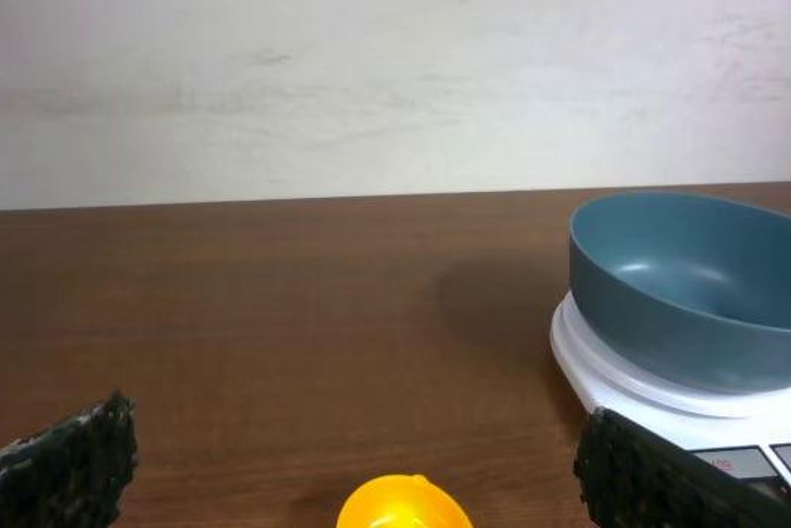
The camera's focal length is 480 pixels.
fingertips nearer the yellow scoop at 399,500 or the bowl at 706,274: the yellow scoop
lateral correction for the scale at 766,436: right
Fingers up or down in cam image for the scale at 766,436: down
the scale at 766,436 ahead of fingertips along the tool axis: 0.13 meters
